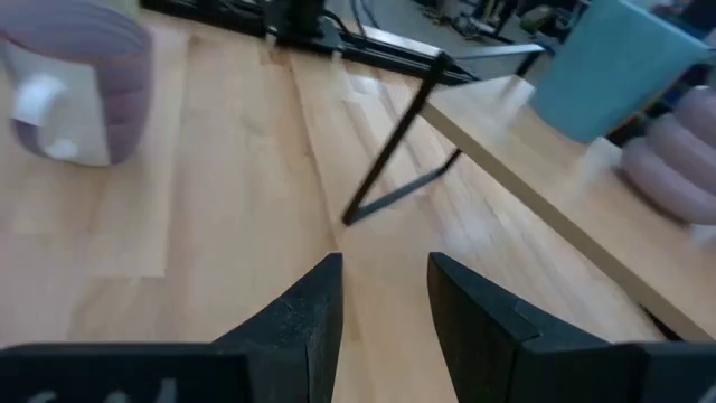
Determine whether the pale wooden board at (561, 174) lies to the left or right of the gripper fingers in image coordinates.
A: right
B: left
A

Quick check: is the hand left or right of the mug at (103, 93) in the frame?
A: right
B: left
A

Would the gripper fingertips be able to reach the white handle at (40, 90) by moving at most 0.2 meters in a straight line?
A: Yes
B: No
B

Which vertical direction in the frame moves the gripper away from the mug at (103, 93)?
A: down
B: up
A

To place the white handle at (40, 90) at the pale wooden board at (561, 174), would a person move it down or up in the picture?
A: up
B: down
B

